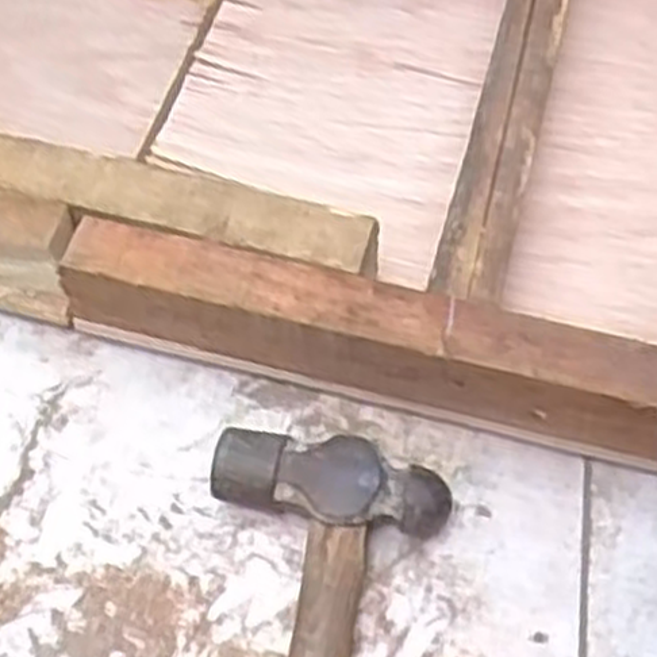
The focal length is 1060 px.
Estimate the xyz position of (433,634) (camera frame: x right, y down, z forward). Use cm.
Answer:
(5.1, 14.9, 52.8)

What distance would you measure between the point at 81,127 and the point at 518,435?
1.057 ft

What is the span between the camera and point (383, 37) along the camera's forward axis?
2.229 feet

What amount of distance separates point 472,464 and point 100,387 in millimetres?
207

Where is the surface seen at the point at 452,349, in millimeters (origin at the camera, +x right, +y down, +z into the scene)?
(60, 10, 517)

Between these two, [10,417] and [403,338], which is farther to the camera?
[10,417]

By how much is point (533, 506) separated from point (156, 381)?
21.3 centimetres

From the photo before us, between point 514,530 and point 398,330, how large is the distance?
124mm

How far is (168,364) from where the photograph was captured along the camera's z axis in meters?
0.589

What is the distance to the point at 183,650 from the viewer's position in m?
0.526

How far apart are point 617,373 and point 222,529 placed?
0.214 m

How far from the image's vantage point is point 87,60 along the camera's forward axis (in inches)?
26.36

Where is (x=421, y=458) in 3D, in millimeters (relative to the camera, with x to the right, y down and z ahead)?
(49, 70, 574)

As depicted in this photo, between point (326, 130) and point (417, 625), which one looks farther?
point (326, 130)

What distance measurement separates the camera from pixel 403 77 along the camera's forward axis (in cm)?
67.3

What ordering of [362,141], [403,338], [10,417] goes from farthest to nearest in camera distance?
1. [362,141]
2. [10,417]
3. [403,338]

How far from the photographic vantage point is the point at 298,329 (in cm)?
52.9

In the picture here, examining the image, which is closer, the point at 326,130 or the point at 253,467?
the point at 253,467

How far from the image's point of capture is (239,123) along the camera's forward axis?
64.7cm

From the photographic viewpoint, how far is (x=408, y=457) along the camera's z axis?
0.575 m

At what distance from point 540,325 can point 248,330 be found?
14.5cm

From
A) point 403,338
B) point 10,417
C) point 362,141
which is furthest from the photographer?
point 362,141

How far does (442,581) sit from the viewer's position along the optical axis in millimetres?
540
